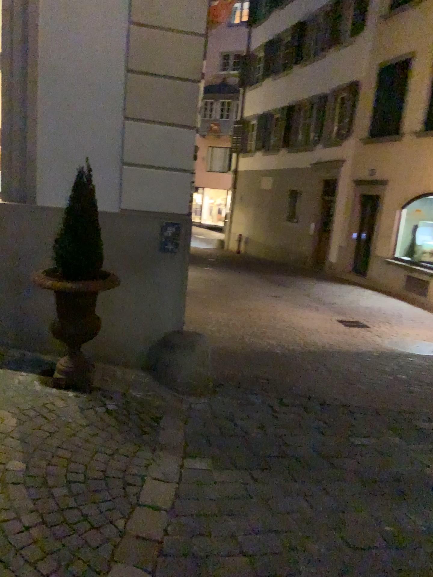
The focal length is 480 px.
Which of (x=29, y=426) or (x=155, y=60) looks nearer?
(x=29, y=426)

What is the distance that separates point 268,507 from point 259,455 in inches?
21.5

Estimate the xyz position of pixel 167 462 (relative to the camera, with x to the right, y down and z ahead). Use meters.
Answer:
(-0.26, 0.97, 2.59)

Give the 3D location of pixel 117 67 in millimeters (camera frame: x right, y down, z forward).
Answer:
(-691, -1508, 3369)

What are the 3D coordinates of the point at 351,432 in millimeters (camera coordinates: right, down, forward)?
(928, 1027, 3268)

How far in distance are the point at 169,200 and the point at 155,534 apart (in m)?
2.32

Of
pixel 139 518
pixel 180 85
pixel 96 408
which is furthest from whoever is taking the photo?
pixel 180 85

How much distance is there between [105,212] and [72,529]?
2.22m

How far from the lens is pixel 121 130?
3.46 m

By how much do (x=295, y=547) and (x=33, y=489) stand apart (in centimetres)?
116

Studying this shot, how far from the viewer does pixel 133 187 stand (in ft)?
11.6

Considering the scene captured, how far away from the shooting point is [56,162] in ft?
11.2

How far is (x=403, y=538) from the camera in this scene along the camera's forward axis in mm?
2168

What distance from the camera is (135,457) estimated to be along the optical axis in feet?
8.38

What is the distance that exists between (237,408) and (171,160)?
1.90 meters

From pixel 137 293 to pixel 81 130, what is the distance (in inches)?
48.9

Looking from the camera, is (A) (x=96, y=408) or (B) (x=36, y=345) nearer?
(A) (x=96, y=408)

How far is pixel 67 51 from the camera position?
3.28m

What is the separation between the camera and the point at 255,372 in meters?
4.42

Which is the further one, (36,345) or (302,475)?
(36,345)

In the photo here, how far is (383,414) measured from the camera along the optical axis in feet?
12.0

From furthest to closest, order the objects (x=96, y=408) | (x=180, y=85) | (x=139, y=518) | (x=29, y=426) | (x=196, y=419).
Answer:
(x=180, y=85) > (x=196, y=419) > (x=96, y=408) > (x=29, y=426) > (x=139, y=518)

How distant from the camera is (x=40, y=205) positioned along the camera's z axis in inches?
136
